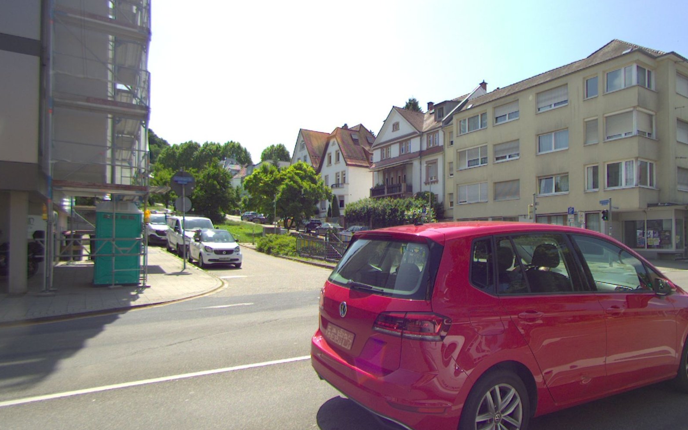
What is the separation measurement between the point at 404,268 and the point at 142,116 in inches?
430

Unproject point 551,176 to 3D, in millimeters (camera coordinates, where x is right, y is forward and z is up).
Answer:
(14802, 29964, 2602)

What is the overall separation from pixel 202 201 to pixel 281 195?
18213 millimetres

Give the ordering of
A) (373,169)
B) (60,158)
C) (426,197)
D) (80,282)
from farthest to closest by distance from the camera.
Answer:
(373,169)
(426,197)
(80,282)
(60,158)

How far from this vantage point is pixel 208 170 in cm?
4749

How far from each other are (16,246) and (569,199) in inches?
1155

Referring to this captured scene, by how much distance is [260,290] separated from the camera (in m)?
11.0

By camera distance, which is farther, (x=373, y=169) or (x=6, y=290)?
(x=373, y=169)

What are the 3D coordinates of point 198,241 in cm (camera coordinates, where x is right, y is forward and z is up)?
(-596, 1785, -104)

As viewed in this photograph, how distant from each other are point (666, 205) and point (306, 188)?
80.0 feet

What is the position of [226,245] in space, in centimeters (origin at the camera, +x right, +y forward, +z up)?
(-484, 1780, -122)

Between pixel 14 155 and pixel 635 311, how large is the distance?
1225 centimetres

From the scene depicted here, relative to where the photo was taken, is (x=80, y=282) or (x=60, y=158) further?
(x=80, y=282)

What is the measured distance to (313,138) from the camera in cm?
7188

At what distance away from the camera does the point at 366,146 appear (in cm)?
6245

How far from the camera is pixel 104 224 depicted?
1186 cm

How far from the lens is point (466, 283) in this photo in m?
2.71

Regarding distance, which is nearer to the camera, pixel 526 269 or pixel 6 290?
pixel 526 269

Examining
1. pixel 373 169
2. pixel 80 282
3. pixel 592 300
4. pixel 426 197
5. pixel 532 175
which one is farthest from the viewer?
pixel 373 169

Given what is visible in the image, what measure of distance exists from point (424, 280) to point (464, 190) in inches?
1413

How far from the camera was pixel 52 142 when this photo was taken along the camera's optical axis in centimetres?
1105

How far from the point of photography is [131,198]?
13.7 m

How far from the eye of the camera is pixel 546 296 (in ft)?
9.83
